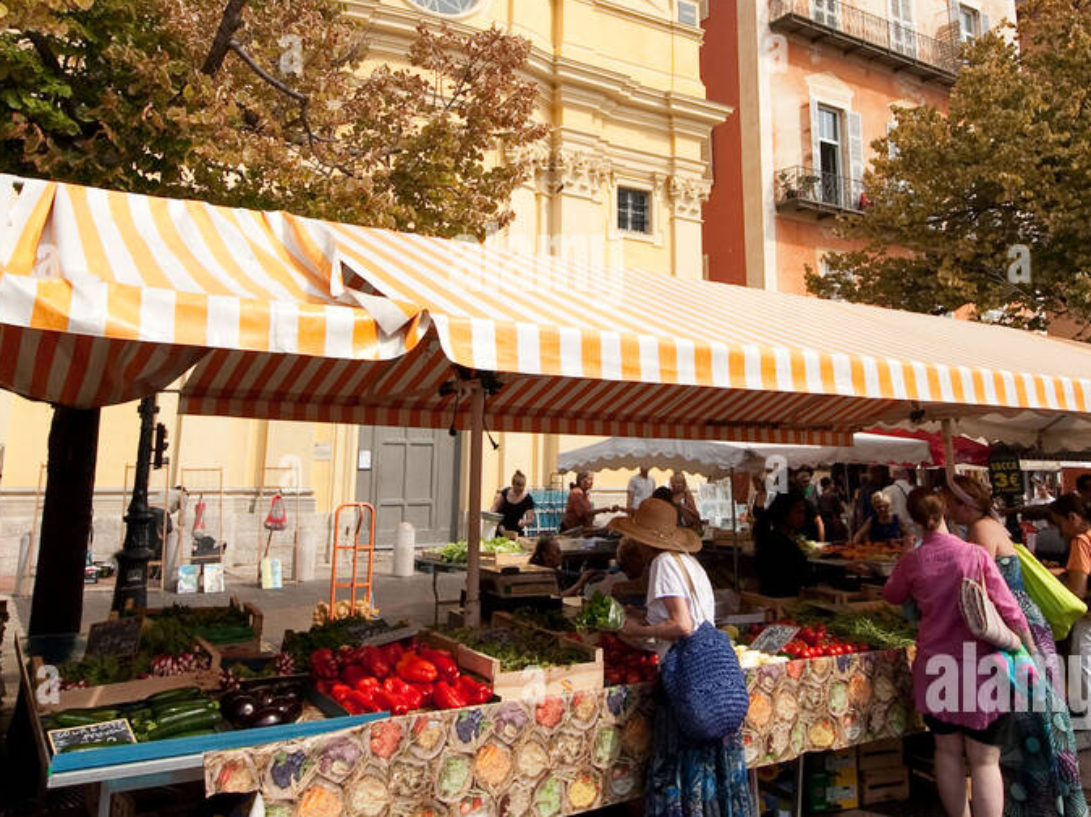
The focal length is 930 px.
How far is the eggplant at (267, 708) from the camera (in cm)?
411.3
